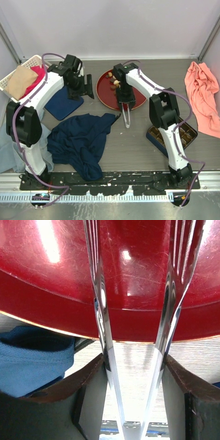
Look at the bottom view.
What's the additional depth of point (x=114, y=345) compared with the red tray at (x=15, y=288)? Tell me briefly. Point (x=114, y=345) is 0.058 meters farther back.
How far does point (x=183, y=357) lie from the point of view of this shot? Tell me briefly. Estimated at 0.203 meters.
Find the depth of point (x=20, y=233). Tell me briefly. 0.120 meters or so.
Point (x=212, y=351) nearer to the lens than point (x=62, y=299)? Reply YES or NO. NO
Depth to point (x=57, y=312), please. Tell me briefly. 0.146 meters.
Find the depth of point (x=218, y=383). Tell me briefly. About 0.238 meters.
